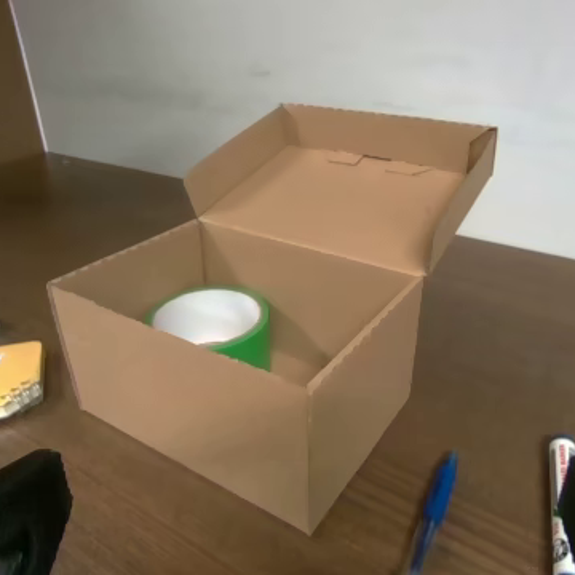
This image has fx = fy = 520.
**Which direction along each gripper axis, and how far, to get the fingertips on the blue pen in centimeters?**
6.6 cm right, then 16.0 cm down, then 14.0 cm forward

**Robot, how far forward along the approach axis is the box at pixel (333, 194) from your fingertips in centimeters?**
34.0 cm

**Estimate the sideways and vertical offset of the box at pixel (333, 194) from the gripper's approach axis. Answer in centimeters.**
1.1 cm right, then 3.5 cm down

